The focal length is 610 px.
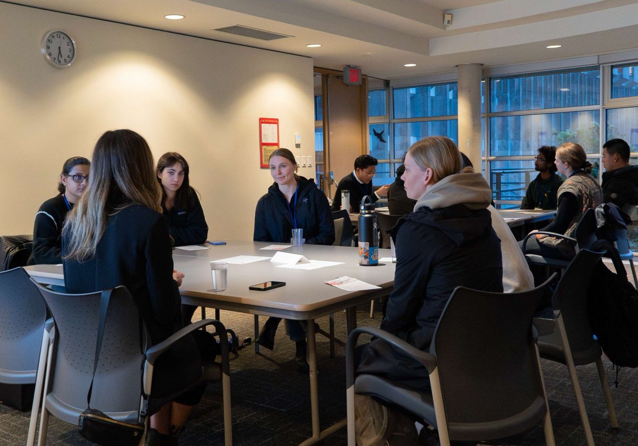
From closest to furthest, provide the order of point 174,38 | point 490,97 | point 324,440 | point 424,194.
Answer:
point 424,194, point 324,440, point 174,38, point 490,97

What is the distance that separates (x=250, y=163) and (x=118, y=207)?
17.5 ft

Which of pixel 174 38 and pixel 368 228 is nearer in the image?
pixel 368 228

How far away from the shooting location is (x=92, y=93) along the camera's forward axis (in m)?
5.67

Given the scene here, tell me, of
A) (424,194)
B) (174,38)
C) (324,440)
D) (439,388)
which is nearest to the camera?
(439,388)

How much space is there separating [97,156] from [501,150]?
27.9 feet

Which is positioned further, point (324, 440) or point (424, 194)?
point (324, 440)

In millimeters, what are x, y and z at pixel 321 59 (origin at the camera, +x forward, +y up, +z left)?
(8375, 2263, -40)

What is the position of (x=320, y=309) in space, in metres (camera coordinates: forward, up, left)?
(2.31, -0.33, -0.01)

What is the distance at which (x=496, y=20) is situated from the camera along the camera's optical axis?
7.35 metres

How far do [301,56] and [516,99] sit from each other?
3.65 meters

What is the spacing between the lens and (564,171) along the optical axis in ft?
16.6

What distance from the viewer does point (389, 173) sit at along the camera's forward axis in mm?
10805

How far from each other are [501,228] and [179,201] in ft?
8.07

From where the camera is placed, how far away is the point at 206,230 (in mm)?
4395

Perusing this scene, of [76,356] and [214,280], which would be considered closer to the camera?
[76,356]

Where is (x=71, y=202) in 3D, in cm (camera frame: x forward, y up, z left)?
(380, 13, 155)

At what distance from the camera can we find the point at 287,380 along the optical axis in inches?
144

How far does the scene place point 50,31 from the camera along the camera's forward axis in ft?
17.4

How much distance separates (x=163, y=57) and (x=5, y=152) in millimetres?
1995

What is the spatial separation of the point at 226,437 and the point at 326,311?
0.68 m

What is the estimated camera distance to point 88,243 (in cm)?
216

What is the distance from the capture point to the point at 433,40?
27.3 feet
